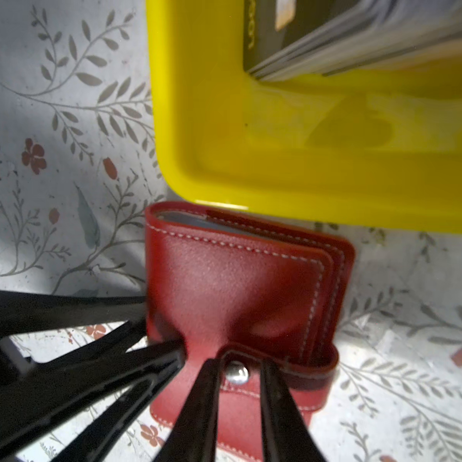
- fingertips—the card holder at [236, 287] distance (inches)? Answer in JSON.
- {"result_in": 1.3}
